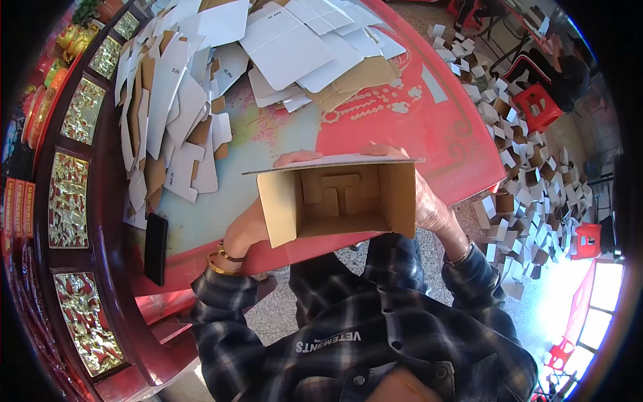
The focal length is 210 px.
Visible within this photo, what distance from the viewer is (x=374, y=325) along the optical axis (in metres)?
0.315

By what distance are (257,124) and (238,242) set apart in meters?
0.217

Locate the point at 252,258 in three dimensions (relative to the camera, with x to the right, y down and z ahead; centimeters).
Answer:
(-10.0, 8.4, 31.0)

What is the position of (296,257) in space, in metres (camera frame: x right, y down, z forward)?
(-0.029, 0.082, 0.316)

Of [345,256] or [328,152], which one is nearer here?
[328,152]

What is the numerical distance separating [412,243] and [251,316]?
1.090 meters

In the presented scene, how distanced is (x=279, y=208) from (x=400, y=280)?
422mm

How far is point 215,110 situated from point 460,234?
458 millimetres

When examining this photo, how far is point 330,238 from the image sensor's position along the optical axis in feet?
1.001

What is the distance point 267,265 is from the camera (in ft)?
1.032

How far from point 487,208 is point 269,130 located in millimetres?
1241

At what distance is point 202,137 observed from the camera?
0.316 m

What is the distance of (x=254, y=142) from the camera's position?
0.349m

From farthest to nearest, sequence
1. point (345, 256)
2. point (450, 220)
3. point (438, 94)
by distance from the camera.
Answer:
point (345, 256), point (438, 94), point (450, 220)

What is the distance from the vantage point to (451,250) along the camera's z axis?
263mm

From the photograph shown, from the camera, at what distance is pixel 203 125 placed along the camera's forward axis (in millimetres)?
309

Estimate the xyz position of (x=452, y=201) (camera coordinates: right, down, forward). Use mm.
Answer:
(230, -8, 285)

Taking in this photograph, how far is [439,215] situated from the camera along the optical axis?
9.65 inches

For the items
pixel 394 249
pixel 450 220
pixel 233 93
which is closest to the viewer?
pixel 450 220

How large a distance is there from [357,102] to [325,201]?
0.190 meters

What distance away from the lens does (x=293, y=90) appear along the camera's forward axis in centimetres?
31.7

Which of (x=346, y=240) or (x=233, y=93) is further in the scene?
(x=233, y=93)

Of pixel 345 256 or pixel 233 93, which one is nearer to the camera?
pixel 233 93
